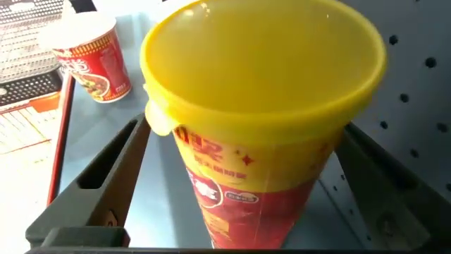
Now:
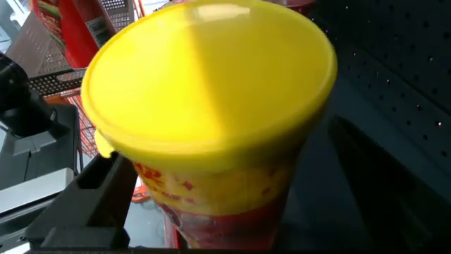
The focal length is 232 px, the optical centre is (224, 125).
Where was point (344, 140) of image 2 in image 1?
on the gripper
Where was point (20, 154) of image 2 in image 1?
out of view
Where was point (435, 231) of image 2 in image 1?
on the gripper
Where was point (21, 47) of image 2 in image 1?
out of view
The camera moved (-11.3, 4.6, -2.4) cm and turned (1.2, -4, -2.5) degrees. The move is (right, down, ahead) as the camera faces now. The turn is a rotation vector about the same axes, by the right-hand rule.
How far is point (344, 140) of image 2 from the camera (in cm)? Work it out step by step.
Same point in image 1: it moves with the camera, so can't triangulate
Depth by eye ~ 10.3 cm
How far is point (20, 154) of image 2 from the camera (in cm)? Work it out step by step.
Same point in image 1: out of view, so can't triangulate
Depth by eye ~ 45.5 cm
